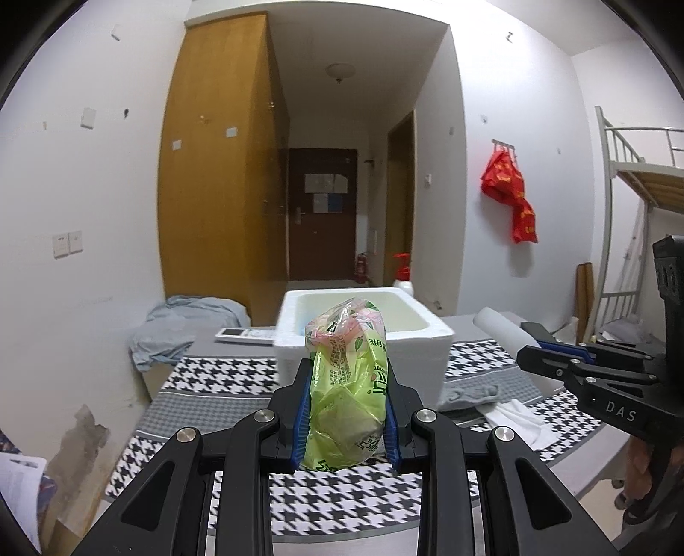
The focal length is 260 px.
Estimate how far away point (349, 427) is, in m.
0.088
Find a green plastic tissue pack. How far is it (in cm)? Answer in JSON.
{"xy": [346, 384], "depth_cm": 9.5}
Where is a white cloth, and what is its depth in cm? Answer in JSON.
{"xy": [517, 419], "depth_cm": 29.7}
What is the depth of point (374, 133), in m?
3.201
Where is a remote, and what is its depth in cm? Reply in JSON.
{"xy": [244, 336], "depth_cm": 55.6}
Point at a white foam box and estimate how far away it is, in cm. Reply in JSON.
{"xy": [422, 358], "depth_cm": 24.3}
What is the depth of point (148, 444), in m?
0.245
